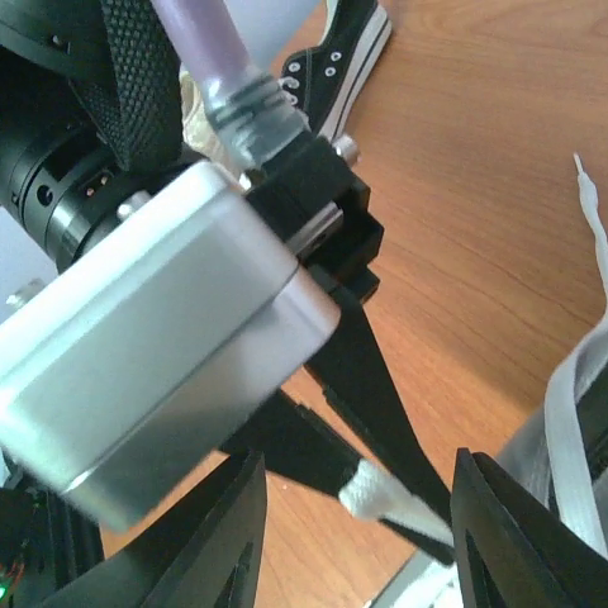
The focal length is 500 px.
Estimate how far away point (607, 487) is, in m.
0.15
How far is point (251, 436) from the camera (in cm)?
11.9
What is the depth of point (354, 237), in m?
0.15
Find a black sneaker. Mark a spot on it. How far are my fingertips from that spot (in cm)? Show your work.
Where the fingertips would meet: pixel (358, 479), depth ≈ 9.5 cm
Black sneaker: pixel (322, 79), depth ≈ 43.2 cm
Ahead = object depth − fingertip depth = 43.2 − 9.5 = 33.7 cm
Right of the fingertips ≈ -2.8 cm
Down from the fingertips ≈ -23.0 cm
Straight-line distance = √(ahead² + right² + down²) = √(33.7² + (-2.8)² + (-23.0)²) = 40.9 cm
